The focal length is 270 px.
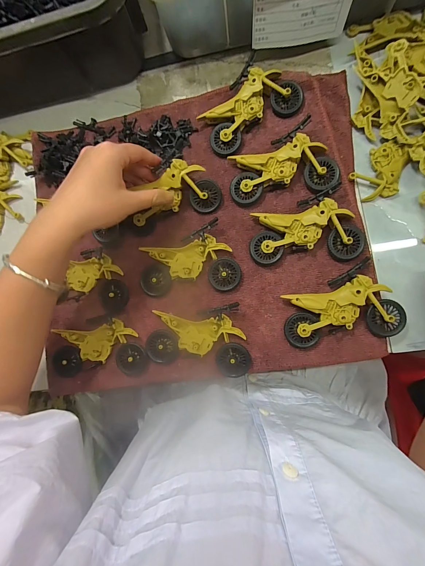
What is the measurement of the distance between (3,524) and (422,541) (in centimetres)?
23.2

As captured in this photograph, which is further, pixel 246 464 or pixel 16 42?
pixel 16 42

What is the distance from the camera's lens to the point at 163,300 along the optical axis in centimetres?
32.0

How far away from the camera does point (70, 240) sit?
0.759 feet

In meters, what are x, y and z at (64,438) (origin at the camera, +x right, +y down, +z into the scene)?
(-0.114, 0.120, 0.207)

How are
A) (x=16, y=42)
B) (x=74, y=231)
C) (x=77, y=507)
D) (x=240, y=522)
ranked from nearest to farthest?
1. (x=240, y=522)
2. (x=77, y=507)
3. (x=74, y=231)
4. (x=16, y=42)

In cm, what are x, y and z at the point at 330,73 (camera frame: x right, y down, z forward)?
(14.1, -25.1, 32.0)

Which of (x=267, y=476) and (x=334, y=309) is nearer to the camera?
(x=267, y=476)

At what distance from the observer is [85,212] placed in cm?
23.2

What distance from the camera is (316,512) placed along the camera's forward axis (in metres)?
0.17

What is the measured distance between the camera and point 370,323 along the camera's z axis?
0.916 ft

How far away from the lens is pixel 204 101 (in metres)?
0.33

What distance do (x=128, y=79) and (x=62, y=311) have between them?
314 mm

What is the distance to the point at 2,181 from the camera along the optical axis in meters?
0.36

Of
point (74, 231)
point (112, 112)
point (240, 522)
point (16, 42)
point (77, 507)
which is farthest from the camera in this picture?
point (112, 112)

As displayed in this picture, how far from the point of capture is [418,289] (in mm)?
289

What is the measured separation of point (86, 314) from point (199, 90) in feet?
1.04

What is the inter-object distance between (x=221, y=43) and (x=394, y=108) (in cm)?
21.2

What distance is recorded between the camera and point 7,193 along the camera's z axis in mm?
364

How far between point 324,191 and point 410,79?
5.29 inches

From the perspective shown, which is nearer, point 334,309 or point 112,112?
point 334,309

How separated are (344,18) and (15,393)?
51.6 cm

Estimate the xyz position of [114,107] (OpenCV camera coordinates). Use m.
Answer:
(-0.129, -0.233, 0.354)
